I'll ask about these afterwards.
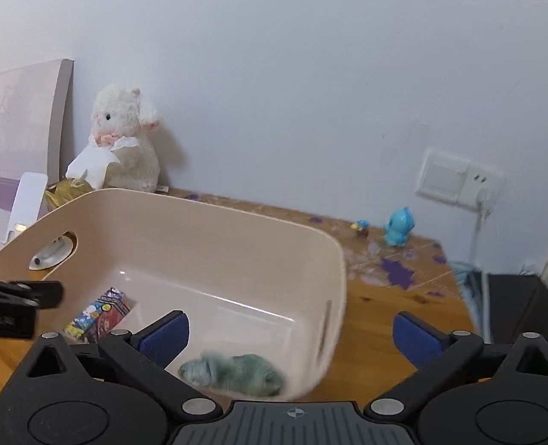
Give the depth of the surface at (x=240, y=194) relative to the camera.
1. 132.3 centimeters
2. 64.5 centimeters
2. 64.5 centimeters

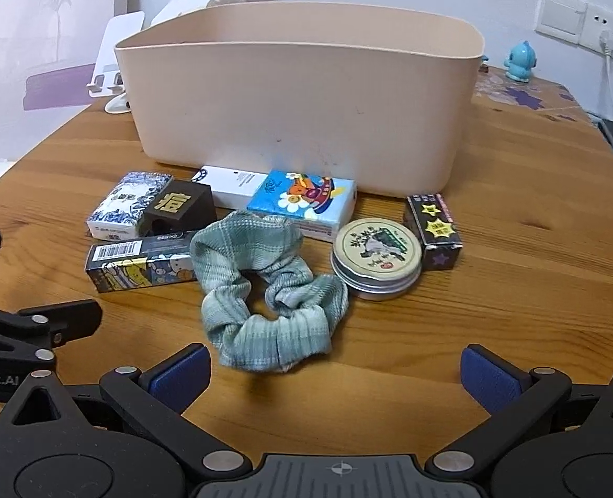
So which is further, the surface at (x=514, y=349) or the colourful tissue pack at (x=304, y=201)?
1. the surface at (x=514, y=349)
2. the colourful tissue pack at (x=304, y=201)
2. the colourful tissue pack at (x=304, y=201)

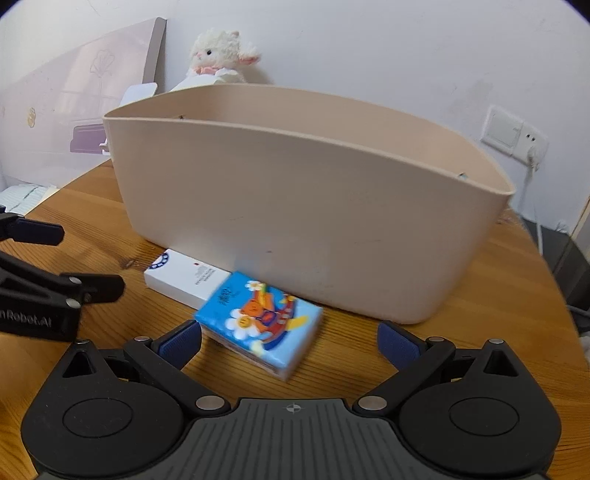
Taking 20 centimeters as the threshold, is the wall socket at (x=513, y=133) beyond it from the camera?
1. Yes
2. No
1. Yes

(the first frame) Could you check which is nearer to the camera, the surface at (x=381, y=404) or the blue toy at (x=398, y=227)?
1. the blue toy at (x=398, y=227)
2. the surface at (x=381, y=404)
2. the surface at (x=381, y=404)

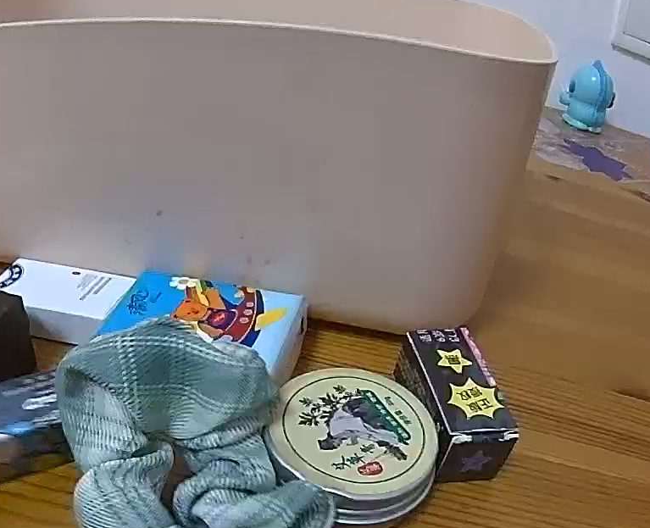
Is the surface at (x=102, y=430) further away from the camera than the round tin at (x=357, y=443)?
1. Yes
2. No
2. No

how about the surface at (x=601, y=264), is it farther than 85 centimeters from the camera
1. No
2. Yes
1. No

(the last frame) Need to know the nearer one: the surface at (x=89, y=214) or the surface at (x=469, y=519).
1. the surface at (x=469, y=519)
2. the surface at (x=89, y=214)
1. the surface at (x=469, y=519)

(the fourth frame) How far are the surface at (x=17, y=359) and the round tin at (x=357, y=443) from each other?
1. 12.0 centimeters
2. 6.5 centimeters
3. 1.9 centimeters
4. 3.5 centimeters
1. 12.0 centimeters

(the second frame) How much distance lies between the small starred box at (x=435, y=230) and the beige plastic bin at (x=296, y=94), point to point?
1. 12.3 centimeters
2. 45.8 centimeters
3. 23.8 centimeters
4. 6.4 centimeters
1. 12.3 centimeters

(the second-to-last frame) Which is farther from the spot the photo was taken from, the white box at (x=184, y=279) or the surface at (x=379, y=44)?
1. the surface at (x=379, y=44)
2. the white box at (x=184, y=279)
1. the surface at (x=379, y=44)

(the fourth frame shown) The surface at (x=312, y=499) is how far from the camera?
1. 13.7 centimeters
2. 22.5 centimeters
1. 13.7 centimeters

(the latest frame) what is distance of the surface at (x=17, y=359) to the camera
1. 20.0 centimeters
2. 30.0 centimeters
1. 20.0 centimeters

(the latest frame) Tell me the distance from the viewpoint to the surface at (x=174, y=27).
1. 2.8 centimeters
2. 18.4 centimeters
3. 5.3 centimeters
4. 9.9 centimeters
2. 18.4 centimeters

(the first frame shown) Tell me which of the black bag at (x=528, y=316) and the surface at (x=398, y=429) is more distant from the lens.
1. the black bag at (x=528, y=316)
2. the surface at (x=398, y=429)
1. the black bag at (x=528, y=316)

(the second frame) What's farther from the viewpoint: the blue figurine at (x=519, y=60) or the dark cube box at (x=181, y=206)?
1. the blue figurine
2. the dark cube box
1. the blue figurine

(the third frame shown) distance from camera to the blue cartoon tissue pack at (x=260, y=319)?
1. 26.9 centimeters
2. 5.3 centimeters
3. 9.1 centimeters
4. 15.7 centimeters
4. 15.7 centimeters

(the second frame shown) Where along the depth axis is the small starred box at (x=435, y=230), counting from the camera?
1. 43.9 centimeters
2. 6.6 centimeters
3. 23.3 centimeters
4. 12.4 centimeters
3. 23.3 centimeters

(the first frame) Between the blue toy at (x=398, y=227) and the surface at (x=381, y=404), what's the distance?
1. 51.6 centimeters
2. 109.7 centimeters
1. 51.6 centimeters

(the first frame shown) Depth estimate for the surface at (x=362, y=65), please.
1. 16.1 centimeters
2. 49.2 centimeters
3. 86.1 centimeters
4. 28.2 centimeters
2. 49.2 centimeters

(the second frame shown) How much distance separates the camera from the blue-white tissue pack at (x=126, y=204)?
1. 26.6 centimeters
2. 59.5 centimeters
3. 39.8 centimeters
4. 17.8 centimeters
1. 26.6 centimeters

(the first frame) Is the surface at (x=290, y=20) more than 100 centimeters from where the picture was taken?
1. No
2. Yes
1. No

